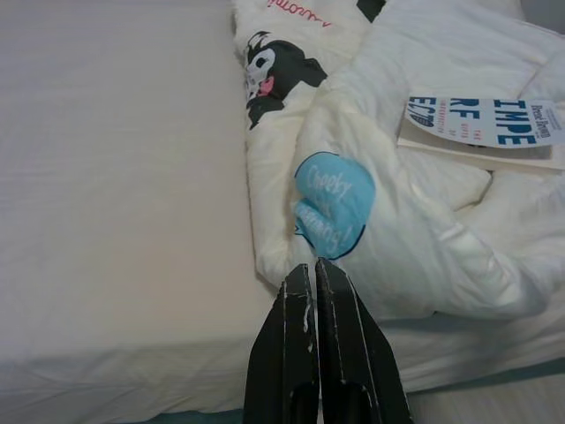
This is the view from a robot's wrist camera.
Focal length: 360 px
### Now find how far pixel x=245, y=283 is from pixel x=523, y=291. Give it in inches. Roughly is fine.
About 9 in

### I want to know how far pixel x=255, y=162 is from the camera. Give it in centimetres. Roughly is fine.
About 43 cm

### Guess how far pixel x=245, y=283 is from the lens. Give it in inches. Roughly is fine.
About 14 in

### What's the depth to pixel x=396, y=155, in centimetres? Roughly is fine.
About 27 cm

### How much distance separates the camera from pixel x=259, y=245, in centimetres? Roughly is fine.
About 36 cm

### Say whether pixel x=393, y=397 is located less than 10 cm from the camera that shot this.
Yes

